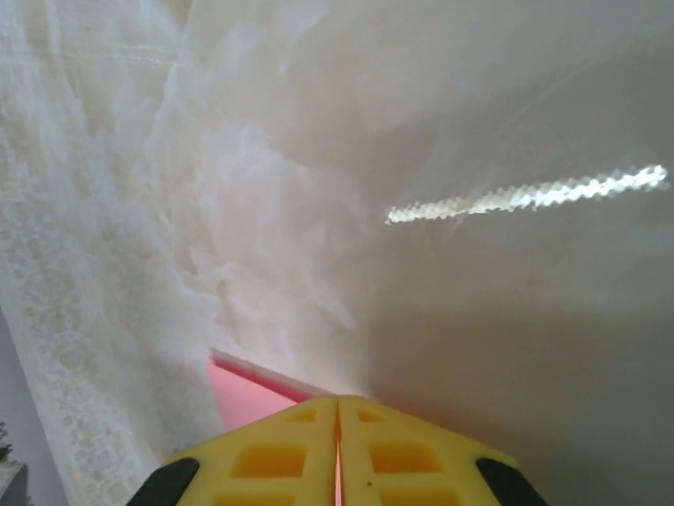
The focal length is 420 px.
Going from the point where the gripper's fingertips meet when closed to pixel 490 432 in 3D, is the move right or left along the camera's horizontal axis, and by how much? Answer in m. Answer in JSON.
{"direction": "right", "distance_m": 0.028}

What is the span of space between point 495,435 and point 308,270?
2.12 inches

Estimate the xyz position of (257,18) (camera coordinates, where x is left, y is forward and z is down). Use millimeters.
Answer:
(18, 92, -53)

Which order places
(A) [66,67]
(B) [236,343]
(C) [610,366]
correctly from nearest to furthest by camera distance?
(C) [610,366] < (B) [236,343] < (A) [66,67]

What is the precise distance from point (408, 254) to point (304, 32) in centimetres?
5.0

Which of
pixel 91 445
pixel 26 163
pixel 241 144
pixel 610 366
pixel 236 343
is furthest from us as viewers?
pixel 91 445

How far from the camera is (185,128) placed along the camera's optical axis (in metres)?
0.123

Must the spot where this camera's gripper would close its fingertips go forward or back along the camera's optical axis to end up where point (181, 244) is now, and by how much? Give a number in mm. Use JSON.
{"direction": "forward", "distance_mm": 50}

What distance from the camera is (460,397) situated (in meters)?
0.081

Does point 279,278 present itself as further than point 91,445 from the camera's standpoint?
No

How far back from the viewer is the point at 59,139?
20.5 cm

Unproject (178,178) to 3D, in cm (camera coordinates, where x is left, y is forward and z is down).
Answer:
(5.1, 13.3, -2.5)

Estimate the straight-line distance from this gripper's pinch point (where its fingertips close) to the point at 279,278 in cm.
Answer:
3.8

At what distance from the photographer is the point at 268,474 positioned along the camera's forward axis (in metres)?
0.072

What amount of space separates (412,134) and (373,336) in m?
0.044

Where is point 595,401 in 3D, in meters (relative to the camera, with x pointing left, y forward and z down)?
(-0.040, 0.064, 0.022)

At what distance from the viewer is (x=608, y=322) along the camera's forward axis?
0.197 feet

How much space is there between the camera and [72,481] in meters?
0.477

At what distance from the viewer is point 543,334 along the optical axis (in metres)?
0.067

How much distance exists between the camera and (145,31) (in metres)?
0.125

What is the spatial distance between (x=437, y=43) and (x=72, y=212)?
22.0cm

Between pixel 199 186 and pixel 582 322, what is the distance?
4.18 inches

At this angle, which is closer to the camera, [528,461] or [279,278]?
[528,461]

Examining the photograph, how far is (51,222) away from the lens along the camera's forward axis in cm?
25.4

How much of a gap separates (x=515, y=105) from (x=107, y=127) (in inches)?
6.13

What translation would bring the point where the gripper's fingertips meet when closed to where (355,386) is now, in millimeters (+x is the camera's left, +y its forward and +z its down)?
(-4, 8, -4)

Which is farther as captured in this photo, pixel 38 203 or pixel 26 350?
pixel 26 350
